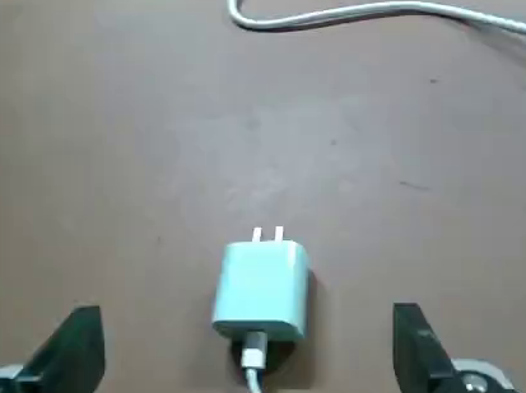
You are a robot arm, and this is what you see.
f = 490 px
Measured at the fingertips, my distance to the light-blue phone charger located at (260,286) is 8 cm.
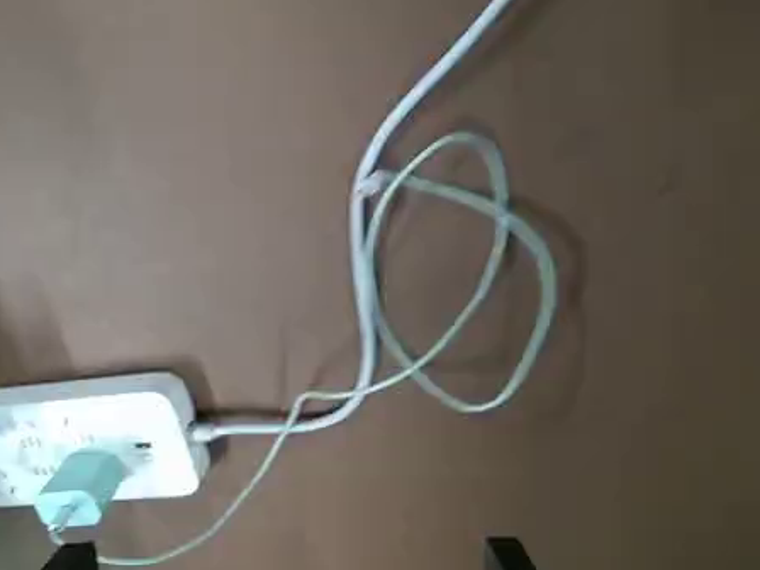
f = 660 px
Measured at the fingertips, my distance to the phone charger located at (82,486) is 32 cm.
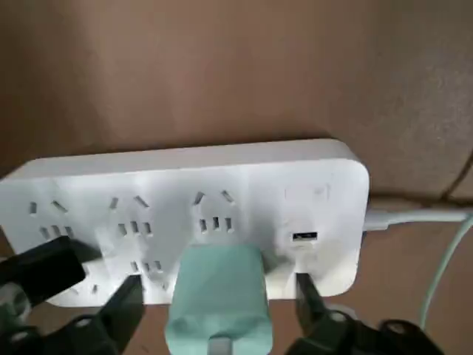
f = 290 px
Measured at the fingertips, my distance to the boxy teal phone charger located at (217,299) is 4 cm.
